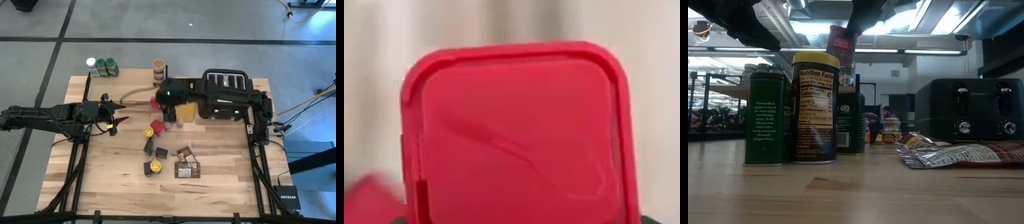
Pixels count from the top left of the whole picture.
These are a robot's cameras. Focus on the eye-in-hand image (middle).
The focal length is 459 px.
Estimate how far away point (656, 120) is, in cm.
24.1
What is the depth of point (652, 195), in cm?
22.9
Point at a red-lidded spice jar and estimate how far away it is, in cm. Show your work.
Pixel: (524, 199)
Edges: (408, 215), (637, 196)
Size in pixels = sqrt((637 - 408)^2 + (215 - 196)^2) = 230 px
True size ≈ 4.6 cm
Distance from the camera = focal length * true size / size in pixels = 459 * 4.6 / 230 = 9.2 cm
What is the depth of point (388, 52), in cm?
37.0
